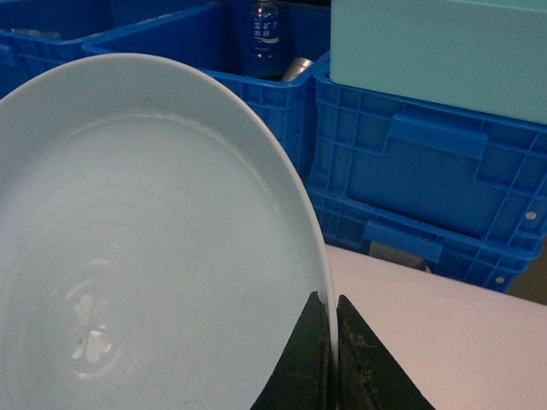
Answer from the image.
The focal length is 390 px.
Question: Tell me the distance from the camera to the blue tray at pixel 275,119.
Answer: roughly 47.9 cm

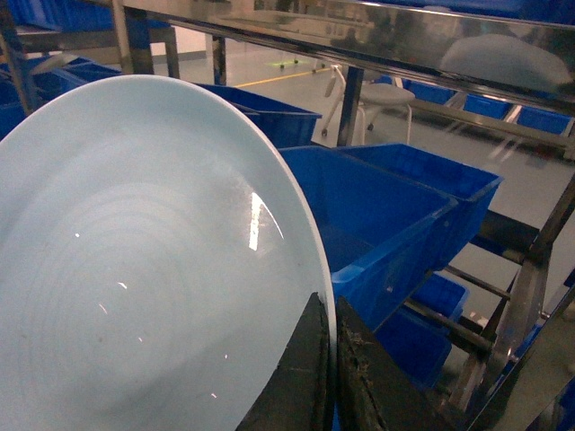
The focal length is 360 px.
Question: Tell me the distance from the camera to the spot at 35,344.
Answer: roughly 13.5 cm

